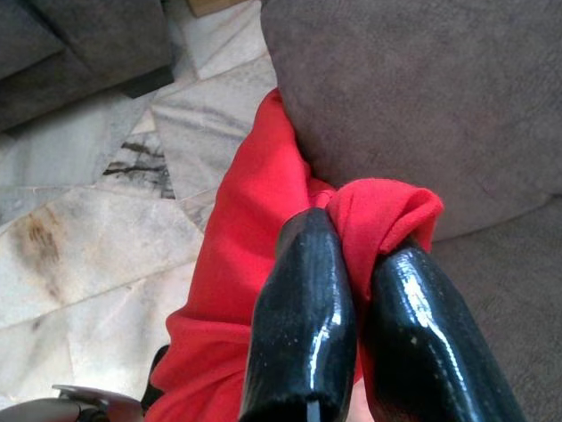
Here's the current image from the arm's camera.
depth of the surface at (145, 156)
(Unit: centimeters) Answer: 88.5
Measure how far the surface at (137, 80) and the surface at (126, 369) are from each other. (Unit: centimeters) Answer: 66.1
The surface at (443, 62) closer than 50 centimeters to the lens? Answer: Yes.
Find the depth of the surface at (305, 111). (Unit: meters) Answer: 0.251
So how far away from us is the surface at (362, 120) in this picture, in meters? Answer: 0.231
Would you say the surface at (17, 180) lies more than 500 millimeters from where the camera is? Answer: Yes.
